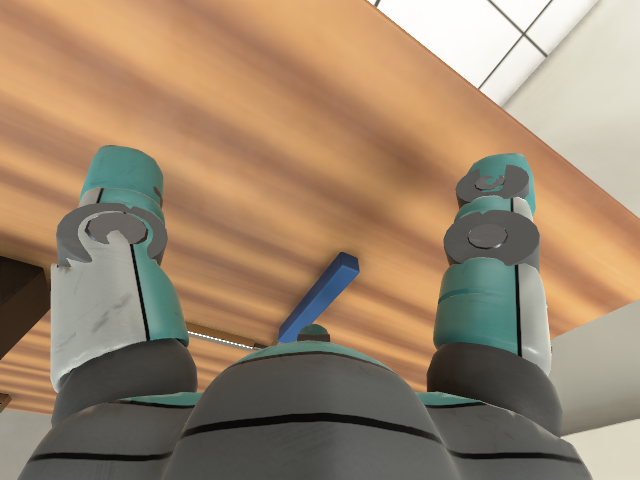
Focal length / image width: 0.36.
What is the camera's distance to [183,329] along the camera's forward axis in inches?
2.46

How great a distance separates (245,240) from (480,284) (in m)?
0.152

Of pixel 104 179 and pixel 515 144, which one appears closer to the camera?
pixel 104 179

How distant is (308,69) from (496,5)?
0.958 metres

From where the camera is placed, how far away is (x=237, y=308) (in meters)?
0.235

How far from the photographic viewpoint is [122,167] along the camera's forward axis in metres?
0.082

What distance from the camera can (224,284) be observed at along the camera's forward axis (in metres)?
0.213

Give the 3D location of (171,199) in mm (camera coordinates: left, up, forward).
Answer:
(95, 26, 160)

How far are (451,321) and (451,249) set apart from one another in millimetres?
22

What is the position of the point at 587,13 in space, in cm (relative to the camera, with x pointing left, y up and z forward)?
(-75.0, 63.5, 70.5)

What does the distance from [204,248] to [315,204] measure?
0.300 ft

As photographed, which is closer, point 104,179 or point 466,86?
point 104,179

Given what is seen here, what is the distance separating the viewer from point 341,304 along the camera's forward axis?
0.230m

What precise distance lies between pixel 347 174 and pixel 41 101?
0.159 metres

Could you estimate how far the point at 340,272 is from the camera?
17.9cm

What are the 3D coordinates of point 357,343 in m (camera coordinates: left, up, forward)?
(-0.041, -0.113, 0.275)

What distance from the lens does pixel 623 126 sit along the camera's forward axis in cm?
53.2

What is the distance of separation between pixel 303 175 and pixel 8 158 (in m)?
0.168

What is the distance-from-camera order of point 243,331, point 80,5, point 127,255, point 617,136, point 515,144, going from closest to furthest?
point 127,255 → point 80,5 → point 515,144 → point 243,331 → point 617,136

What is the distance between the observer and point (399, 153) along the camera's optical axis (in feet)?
0.460

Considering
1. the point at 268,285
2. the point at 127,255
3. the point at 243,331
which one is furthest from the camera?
the point at 243,331

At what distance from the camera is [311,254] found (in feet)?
0.624

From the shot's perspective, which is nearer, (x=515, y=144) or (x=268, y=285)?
(x=515, y=144)
